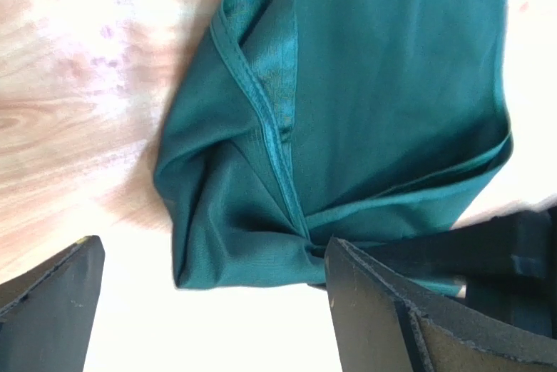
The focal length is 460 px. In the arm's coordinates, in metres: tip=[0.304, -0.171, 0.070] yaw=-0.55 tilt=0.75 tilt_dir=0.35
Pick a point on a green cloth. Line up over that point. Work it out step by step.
Green cloth: pixel (338, 128)
Spot straight below the gripper: (142, 196)
Offset right in the picture ≈ 0.112 m
Offset up in the picture ≈ 0.020 m
Picture right, in the arm's axes = (cos(yaw), sin(yaw)) = (cos(-0.55), sin(-0.55)) = (0.853, -0.523)
Picture up, in the arm's axes = (-sin(yaw), cos(yaw)) = (0.523, 0.853)
Move = offset right · picture right + offset up · picture up = 0.112 · (0.853, -0.523) + 0.020 · (0.523, 0.853) = (0.106, -0.042) m
Goal = tip + move = (0.304, -0.171) + (0.106, -0.042) = (0.410, -0.213) m
Length of the move = √(0.106² + (-0.042)²) = 0.114 m
Lined up to begin with (within 0.02 m)? 0.114 ≥ 0.02, so no
